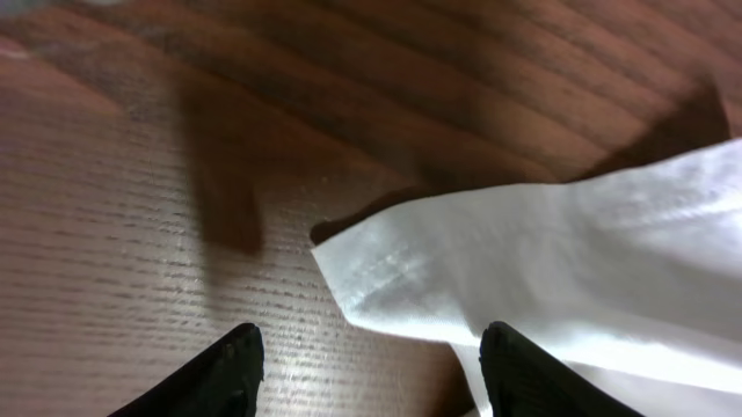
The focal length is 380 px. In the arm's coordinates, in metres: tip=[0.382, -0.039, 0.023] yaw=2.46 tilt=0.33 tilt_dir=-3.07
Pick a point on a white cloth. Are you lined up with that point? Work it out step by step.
White cloth: pixel (596, 261)
Spot straight below the gripper: (351, 296)
Offset right in the picture ≈ 0.085 m
Offset up in the picture ≈ 0.007 m
Picture right, in the arm's axes = (cos(yaw), sin(yaw)) = (cos(2.46), sin(2.46)) = (-0.777, 0.630)
Picture up, in the arm's axes = (-sin(yaw), cos(yaw)) = (-0.630, -0.777)
Move = offset right × picture right + offset up × picture up = 0.085 × (-0.777, 0.630) + 0.007 × (-0.630, -0.777) = (-0.070, 0.048) m
New position = tip + move = (0.382, -0.039) + (-0.070, 0.048) = (0.312, 0.009) m
Distance to move = √((-0.070)² + 0.048²) = 0.085 m
Lined up (within 0.02 m)? 0.085 ≥ 0.02, so no
